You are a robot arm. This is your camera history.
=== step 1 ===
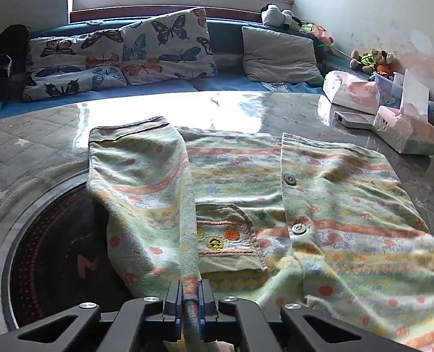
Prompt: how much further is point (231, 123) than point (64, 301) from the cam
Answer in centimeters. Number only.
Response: 24.9

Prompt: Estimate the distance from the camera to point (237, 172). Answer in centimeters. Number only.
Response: 30.6

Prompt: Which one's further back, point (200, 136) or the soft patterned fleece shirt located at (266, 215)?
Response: point (200, 136)

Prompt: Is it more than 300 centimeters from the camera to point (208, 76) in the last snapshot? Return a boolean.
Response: False

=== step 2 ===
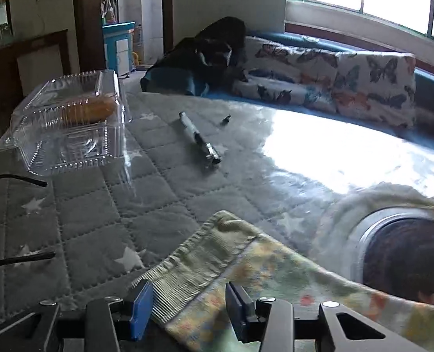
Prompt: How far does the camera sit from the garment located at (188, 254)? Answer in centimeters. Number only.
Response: 19.5

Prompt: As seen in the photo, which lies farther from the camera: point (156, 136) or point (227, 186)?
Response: point (156, 136)

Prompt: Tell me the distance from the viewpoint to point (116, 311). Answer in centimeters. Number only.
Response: 8.9

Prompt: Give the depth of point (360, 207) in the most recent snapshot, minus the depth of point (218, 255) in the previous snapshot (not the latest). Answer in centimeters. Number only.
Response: 6.4

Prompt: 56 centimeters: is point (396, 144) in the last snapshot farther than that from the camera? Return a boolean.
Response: False

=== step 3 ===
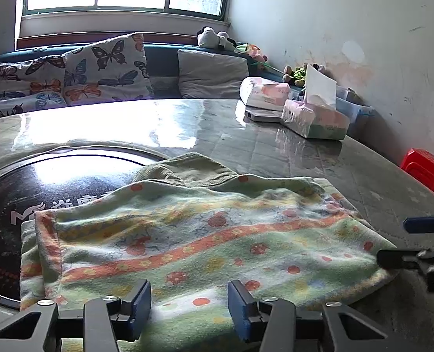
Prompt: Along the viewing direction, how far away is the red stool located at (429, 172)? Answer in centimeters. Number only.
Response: 117.3

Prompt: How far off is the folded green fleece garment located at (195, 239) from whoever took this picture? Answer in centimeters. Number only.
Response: 20.5

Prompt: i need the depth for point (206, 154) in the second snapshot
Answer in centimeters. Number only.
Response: 32.0

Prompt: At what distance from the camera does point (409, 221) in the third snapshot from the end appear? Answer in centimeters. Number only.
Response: 26.8

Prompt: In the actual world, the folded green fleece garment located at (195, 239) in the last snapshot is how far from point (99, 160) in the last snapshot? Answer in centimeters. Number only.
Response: 19.4

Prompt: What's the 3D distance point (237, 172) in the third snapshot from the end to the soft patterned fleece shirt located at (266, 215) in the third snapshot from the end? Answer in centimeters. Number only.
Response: 7.2

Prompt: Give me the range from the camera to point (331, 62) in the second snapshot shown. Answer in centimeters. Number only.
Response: 156.8

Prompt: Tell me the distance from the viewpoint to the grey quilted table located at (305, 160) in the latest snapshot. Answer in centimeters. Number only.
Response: 43.6

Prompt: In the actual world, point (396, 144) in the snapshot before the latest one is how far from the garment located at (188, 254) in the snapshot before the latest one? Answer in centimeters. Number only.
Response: 41.0

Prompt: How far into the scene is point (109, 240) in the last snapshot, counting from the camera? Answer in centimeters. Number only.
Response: 19.4

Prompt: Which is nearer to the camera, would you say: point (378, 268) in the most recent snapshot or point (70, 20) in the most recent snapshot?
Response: point (378, 268) in the most recent snapshot

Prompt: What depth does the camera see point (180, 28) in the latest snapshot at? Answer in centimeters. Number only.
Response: 265.7

